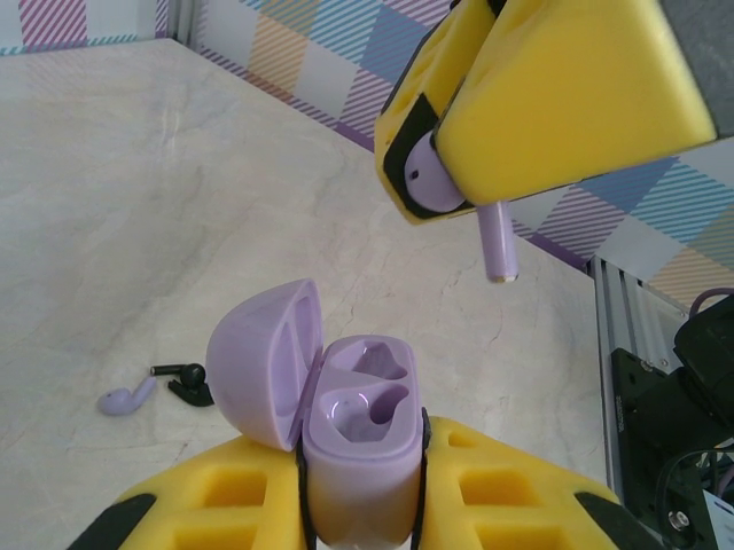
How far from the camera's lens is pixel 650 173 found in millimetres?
590

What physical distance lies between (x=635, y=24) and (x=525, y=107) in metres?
0.018

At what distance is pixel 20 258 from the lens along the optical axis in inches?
12.01

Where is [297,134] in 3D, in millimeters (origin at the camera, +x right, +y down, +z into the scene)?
(-83, -188, 595)

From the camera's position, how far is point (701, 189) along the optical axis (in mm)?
578

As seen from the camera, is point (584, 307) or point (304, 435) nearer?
point (304, 435)

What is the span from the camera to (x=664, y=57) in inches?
2.56

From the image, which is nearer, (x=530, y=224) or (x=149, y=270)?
(x=149, y=270)

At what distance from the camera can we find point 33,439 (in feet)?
0.757

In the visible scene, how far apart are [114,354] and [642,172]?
64.3 centimetres

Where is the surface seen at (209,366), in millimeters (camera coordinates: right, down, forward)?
(-24, 14, 72)

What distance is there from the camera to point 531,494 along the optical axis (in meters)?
0.062

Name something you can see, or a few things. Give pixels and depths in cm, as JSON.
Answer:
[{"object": "lavender charging case", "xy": [358, 430], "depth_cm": 8.0}, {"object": "black earbud", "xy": [189, 384], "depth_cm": 27.7}]

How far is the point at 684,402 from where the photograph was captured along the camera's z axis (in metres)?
0.367

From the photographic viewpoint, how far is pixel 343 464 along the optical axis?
66 mm

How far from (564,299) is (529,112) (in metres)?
0.520

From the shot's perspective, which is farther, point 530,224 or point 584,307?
point 530,224
